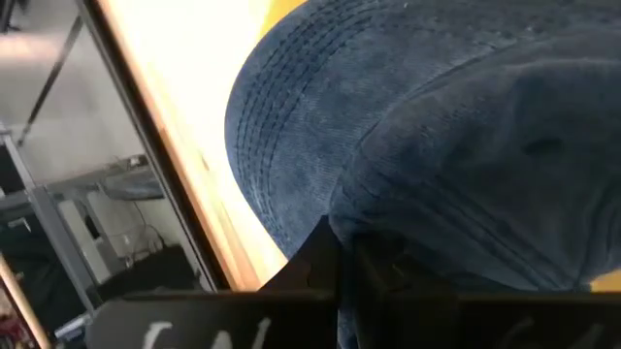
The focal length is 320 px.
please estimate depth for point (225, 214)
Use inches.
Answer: 15.5 inches
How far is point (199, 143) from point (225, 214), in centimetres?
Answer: 9.3 centimetres
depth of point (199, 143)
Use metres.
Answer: 0.376 metres
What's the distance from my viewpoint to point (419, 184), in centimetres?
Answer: 8.8 centimetres
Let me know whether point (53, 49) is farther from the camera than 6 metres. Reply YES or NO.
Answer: NO
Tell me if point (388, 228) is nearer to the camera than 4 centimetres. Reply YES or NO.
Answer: NO
